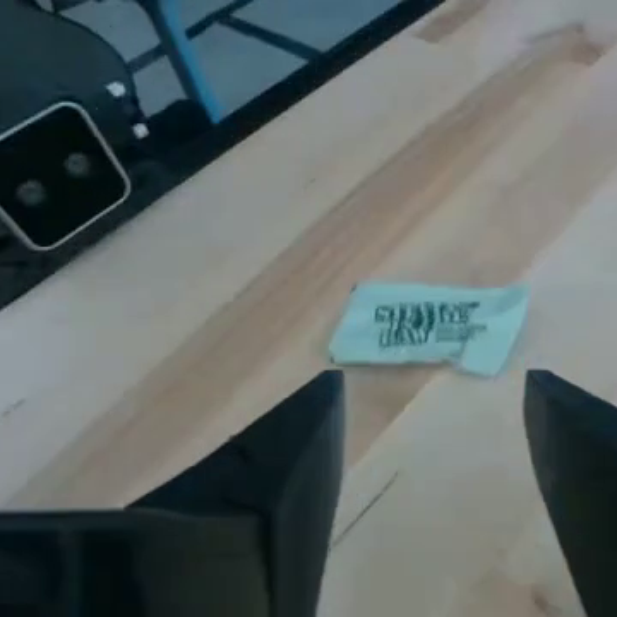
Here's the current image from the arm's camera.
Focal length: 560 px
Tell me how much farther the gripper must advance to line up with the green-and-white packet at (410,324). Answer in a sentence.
Ignoring sideways offset, the green-and-white packet at (410,324) is ahead of the fingertips along the tool axis by 2.6in.
